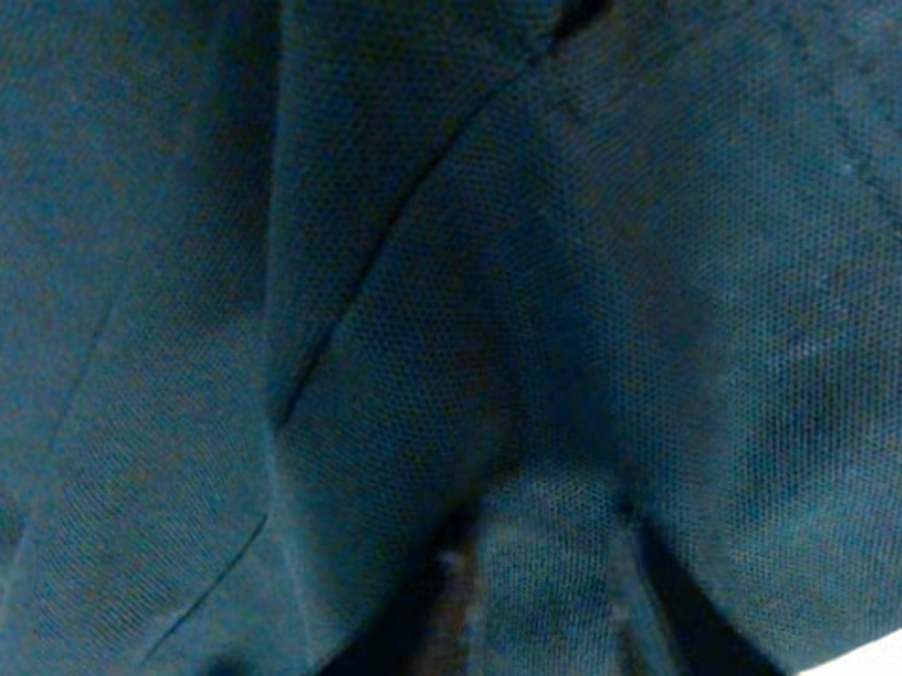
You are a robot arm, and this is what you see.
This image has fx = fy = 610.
1. From the fingertips, how would one move along the gripper's axes to arrive at the navy garment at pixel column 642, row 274?
(A) 1 cm to the right, then 4 cm down, then 1 cm forward
(B) 1 cm to the right, then 4 cm up, then 1 cm forward
B
